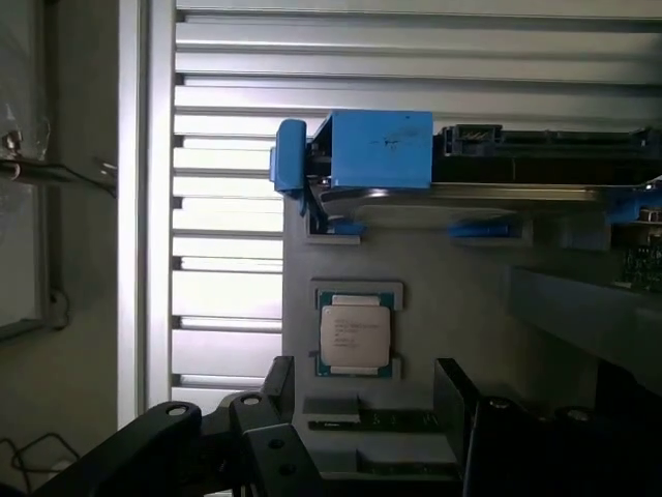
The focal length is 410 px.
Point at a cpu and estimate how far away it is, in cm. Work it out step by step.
Pixel: (355, 332)
Opposite edges: (355, 297), (355, 374)
Apparent span = 374 - 297 = 77 px
Real span ~ 4.7 cm
Depth = focal length * real span / apparent span = 410 * 4.7 / 77 = 25.0 cm
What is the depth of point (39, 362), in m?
1.135
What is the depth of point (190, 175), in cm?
26.8
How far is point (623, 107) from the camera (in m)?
0.256
